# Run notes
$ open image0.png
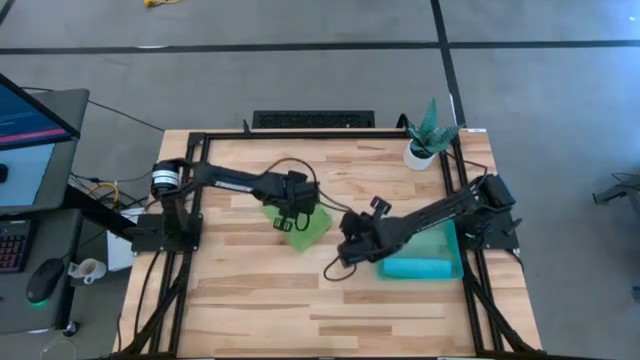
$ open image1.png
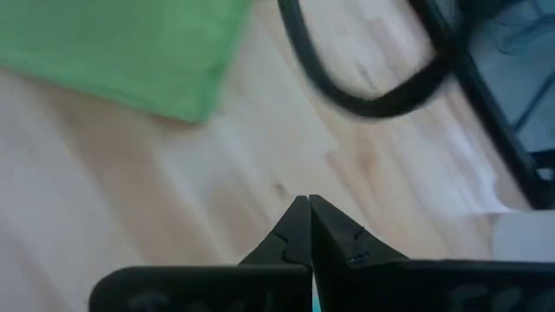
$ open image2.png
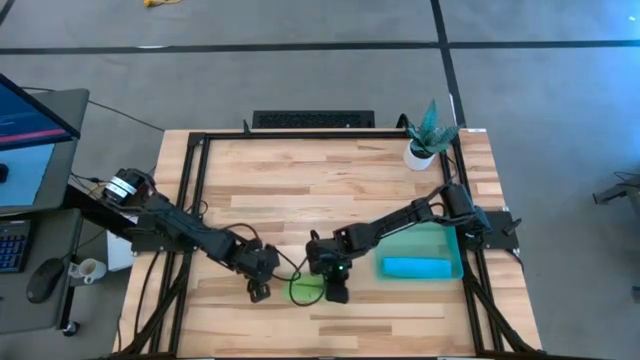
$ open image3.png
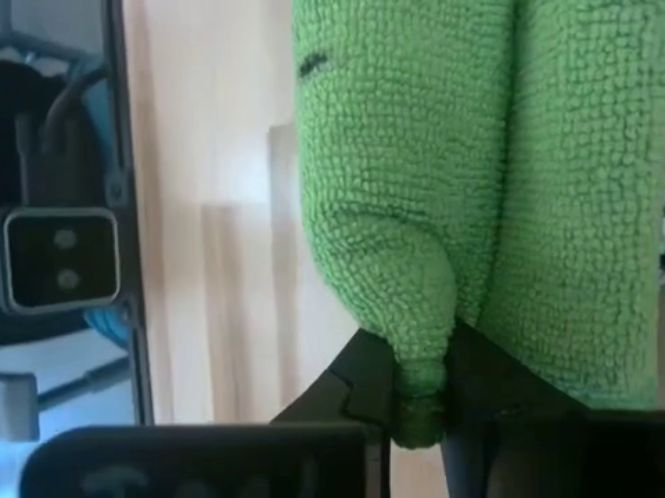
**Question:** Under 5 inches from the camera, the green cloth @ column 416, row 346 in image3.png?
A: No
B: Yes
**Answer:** B

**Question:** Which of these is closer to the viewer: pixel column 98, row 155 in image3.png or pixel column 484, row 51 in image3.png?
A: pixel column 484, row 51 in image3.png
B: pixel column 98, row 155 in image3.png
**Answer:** A

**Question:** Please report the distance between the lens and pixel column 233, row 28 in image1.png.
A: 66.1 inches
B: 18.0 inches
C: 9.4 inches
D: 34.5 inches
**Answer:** C

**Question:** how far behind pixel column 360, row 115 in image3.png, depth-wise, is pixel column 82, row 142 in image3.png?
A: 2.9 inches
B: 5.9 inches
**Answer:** B

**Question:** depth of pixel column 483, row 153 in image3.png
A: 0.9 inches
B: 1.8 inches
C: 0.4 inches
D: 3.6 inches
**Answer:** D

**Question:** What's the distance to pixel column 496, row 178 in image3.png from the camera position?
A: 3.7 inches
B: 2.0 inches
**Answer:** A

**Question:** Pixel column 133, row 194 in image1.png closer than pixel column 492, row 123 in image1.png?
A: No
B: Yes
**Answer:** B

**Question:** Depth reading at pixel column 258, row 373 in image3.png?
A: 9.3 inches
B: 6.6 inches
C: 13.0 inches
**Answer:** B

